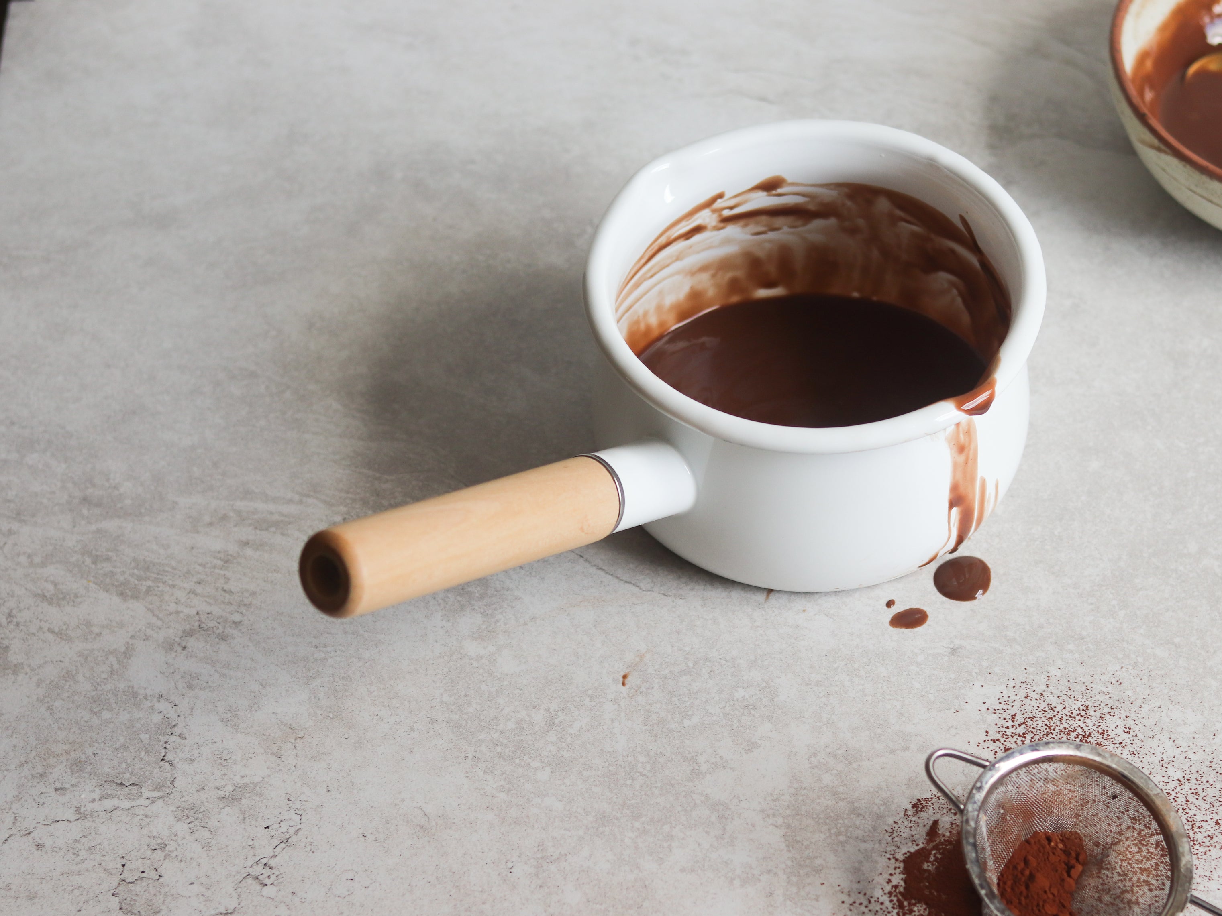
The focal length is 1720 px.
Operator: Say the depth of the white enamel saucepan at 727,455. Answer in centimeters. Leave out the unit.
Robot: 51.5
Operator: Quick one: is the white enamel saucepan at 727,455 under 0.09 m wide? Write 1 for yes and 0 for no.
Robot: 0
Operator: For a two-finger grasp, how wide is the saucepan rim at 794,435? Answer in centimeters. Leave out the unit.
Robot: 14.1
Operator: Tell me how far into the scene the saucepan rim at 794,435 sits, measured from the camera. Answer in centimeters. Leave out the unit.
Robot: 50.3
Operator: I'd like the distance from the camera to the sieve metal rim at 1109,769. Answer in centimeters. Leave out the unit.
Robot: 51.9
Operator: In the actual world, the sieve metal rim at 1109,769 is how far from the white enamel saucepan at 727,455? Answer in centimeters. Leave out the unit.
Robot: 14.9
